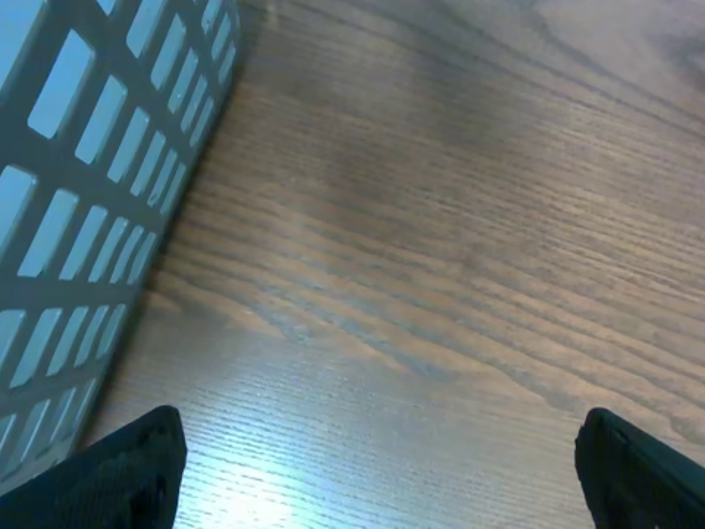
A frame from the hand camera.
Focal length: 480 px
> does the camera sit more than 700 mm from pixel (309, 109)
No.
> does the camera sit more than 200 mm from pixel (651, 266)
Yes.
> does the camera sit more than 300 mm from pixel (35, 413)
No.
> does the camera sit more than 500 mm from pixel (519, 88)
No.
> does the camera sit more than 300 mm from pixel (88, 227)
No.
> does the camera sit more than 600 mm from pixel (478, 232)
No.
